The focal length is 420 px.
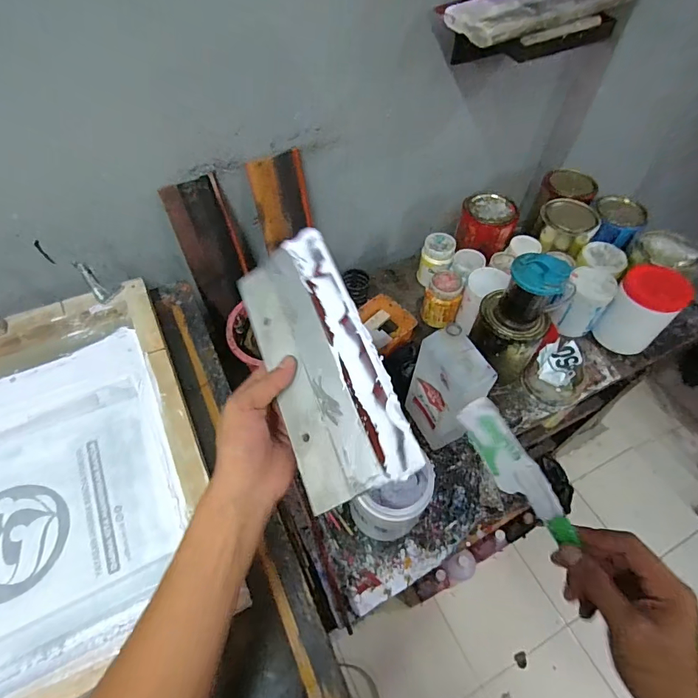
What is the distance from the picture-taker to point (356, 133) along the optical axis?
0.747 m

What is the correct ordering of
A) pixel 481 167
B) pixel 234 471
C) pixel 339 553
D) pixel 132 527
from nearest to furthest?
1. pixel 234 471
2. pixel 132 527
3. pixel 339 553
4. pixel 481 167

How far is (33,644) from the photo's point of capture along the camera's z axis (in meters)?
0.401

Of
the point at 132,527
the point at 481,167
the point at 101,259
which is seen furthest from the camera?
the point at 481,167

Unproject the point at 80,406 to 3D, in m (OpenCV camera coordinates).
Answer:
(-0.347, 0.075, 0.544)

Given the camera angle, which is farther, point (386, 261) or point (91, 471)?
point (386, 261)

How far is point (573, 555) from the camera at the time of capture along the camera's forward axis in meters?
0.342

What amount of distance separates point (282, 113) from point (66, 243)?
15.78 inches

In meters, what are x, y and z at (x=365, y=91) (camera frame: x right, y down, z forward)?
(0.028, -0.430, 0.704)

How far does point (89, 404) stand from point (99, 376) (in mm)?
43

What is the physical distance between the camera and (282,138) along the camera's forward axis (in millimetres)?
692

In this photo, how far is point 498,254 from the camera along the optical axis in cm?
81.4

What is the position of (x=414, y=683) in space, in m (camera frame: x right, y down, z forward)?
(0.172, 0.883, 1.114)

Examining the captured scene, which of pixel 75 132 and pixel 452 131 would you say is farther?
pixel 452 131

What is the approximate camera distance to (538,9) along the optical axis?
0.604 m

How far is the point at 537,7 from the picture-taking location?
60.6 cm

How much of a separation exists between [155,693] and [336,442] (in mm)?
199

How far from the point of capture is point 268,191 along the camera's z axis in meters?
0.715

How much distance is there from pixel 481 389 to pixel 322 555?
31.5cm

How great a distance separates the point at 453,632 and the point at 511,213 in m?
1.110

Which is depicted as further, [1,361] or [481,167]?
[481,167]

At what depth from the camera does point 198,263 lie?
709mm

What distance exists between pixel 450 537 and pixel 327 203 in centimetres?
62.3
